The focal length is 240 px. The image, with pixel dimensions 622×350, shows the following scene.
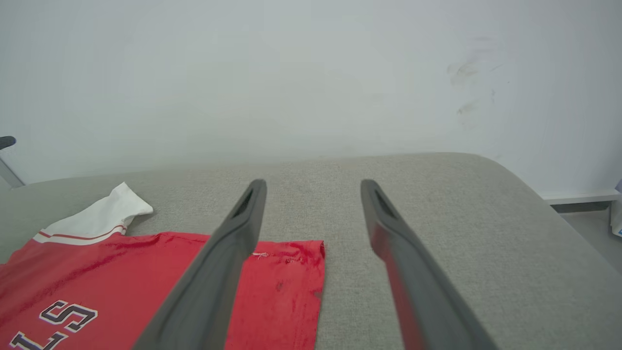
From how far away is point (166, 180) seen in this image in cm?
45.1

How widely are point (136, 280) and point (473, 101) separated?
69.2 cm

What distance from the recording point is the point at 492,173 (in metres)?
0.38

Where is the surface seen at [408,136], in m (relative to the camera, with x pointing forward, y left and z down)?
(0.590, -0.245, -0.090)

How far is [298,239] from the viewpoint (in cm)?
28.5

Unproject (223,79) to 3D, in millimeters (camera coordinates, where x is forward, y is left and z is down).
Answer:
(542, 199, -214)

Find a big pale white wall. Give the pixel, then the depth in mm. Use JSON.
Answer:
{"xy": [291, 73], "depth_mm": 526}

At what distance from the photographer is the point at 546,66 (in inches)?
18.99

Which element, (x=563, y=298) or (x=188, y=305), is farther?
(x=563, y=298)

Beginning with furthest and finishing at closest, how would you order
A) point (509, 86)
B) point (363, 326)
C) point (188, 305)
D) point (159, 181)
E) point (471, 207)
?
point (509, 86), point (159, 181), point (471, 207), point (363, 326), point (188, 305)

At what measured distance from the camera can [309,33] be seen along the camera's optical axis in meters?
0.48

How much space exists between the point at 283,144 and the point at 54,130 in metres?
0.66

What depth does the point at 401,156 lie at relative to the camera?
448 millimetres

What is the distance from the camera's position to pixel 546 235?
10.49 inches

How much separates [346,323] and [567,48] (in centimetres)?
68.8

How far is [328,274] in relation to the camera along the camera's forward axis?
0.24 metres

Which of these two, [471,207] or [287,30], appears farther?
[287,30]

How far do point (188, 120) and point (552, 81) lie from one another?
853mm
